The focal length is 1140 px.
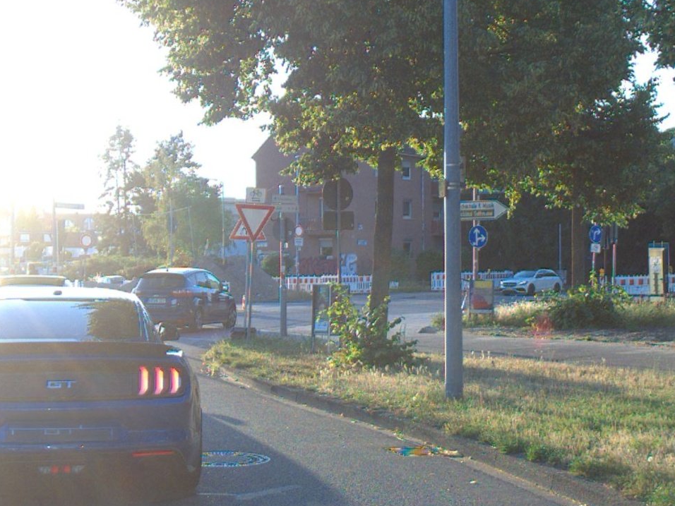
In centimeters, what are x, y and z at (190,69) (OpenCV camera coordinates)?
(-211, -250, 1632)

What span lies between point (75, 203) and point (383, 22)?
873 inches

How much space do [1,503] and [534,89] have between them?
9.38m

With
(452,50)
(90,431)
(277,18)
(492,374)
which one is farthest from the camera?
(492,374)

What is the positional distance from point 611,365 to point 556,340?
6450 millimetres

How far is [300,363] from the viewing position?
17.8 meters

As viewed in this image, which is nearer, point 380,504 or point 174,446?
point 174,446

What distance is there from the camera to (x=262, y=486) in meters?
8.12

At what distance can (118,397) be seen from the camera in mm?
6906

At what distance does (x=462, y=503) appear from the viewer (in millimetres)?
7533

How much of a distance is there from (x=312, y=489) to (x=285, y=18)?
804 centimetres

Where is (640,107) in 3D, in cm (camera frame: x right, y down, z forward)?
(699, -319, 2632)

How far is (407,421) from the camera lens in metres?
11.1

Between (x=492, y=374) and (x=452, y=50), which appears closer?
(x=452, y=50)

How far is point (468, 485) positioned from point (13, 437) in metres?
3.31

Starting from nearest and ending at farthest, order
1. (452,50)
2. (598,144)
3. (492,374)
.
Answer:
(452,50) → (492,374) → (598,144)

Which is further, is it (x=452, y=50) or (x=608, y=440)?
(x=452, y=50)

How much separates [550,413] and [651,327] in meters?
16.4

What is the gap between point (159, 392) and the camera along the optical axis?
22.8 ft

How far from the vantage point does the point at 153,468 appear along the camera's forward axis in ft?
23.8

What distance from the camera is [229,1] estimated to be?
52.5 ft

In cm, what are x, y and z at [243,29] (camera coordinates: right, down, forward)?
(-133, -302, 1612)

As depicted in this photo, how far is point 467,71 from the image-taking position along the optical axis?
51.3 feet
